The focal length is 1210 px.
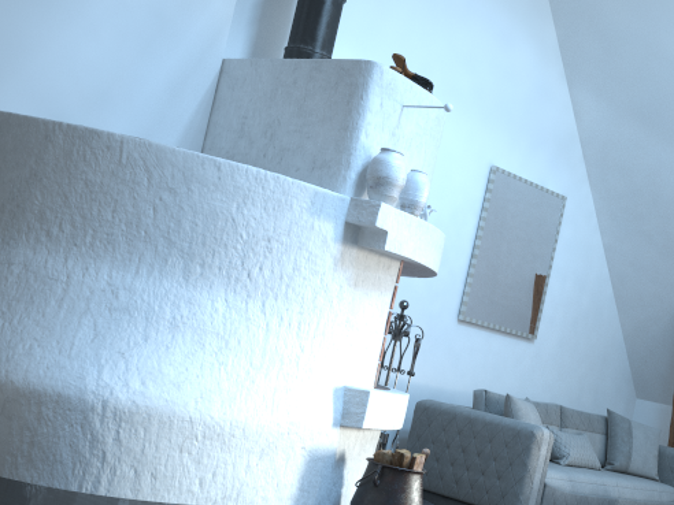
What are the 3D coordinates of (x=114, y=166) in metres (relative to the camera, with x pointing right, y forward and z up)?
(-1.02, 5.82, 0.40)

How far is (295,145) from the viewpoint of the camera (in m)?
6.53

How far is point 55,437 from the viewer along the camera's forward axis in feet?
17.4

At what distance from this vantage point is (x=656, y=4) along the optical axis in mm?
8683

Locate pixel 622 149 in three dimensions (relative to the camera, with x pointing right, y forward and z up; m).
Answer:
(2.27, 9.54, 0.82)

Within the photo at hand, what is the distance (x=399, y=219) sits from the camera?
626 cm

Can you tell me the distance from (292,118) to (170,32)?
871 mm

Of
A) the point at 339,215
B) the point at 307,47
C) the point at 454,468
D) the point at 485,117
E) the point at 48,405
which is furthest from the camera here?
the point at 485,117

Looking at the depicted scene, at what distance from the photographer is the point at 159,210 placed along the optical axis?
5.81 meters

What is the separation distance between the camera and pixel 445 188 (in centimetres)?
877

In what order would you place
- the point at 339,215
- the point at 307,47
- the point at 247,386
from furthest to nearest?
the point at 307,47 → the point at 339,215 → the point at 247,386

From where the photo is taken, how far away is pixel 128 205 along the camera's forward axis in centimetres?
581

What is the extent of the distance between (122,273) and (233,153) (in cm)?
136

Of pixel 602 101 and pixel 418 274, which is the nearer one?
pixel 418 274

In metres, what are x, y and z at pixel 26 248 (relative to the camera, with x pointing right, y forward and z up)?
(-1.42, 5.83, 0.01)

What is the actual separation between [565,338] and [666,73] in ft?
7.81

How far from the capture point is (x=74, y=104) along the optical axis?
256 inches

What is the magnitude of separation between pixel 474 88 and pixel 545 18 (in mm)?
989

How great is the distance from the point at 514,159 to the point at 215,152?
3.06 m

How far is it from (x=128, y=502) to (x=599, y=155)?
571 centimetres

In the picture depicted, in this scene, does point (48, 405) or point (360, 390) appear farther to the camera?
point (360, 390)

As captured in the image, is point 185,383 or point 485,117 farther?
point 485,117

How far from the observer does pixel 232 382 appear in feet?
18.8
